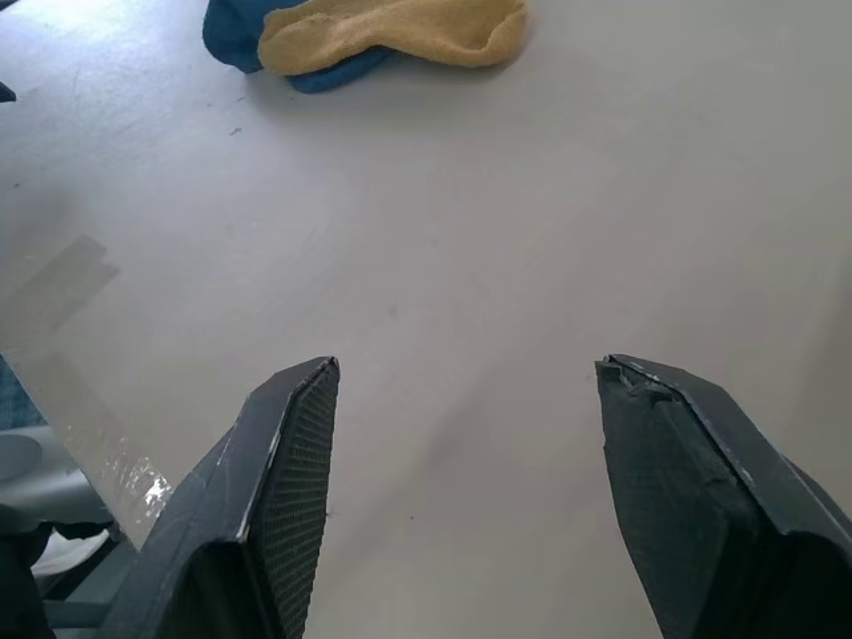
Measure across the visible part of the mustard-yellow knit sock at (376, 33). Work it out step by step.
Real size ≈ 16.9 cm
Edge pixels: (260, 39), (524, 27)
Apparent size = √((524 - 260)² + (39 - 27)²) = 264 px
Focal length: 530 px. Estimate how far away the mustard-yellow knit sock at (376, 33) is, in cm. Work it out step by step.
Distance from the camera = focal length · real size / apparent size = 530 · 16.9 / 264 = 33.9 cm
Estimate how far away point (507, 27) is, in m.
0.292
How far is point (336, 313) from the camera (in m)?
0.229
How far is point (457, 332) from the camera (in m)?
0.204
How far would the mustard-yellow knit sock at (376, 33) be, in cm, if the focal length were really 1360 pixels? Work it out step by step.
Distance from the camera = focal length · real size / apparent size = 1360 · 16.9 / 264 = 87.1 cm
